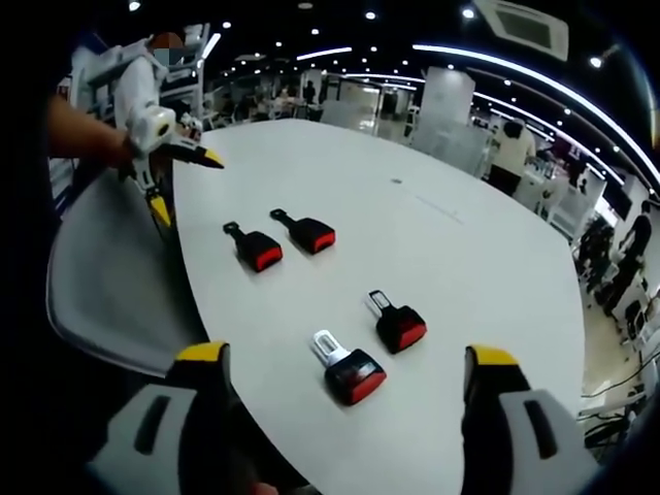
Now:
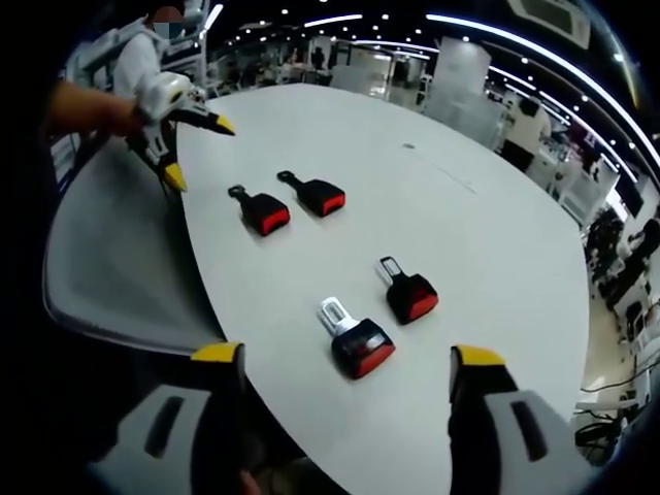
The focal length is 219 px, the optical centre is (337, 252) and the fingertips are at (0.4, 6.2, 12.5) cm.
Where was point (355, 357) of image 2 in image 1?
[348, 385]
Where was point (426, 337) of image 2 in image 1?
[416, 364]
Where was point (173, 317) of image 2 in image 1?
[170, 344]
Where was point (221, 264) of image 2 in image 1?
[217, 298]
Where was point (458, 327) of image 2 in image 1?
[448, 353]
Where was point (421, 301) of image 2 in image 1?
[410, 331]
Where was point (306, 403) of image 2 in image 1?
[302, 428]
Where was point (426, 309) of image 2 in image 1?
[415, 338]
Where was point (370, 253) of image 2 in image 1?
[359, 287]
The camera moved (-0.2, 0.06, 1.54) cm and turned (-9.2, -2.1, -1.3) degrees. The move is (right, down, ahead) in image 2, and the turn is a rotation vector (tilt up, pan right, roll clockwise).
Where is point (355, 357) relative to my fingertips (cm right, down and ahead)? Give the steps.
Match in image 1: (348, 385)
Lens distortion: too large to triangulate
Depth ≈ 17.9 cm
Right of the camera ≈ 1.6 cm
Down from the camera ≈ 9.3 cm
Offset = (right, down, depth) − fingertips = (1.6, 9.3, 17.9) − (0.4, 6.2, 12.5) = (1.2, 3.1, 5.4) cm
Would the fingertips close on that exact spot? no
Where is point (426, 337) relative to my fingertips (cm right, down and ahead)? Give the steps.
Match in image 1: (416, 364)
Lens distortion: too large to triangulate
Depth ≈ 22.0 cm
Right of the camera ≈ 10.1 cm
Down from the camera ≈ 9.6 cm
Offset = (right, down, depth) − fingertips = (10.1, 9.6, 22.0) − (0.4, 6.2, 12.5) = (9.7, 3.4, 9.5) cm
Would the fingertips close on that exact spot? no
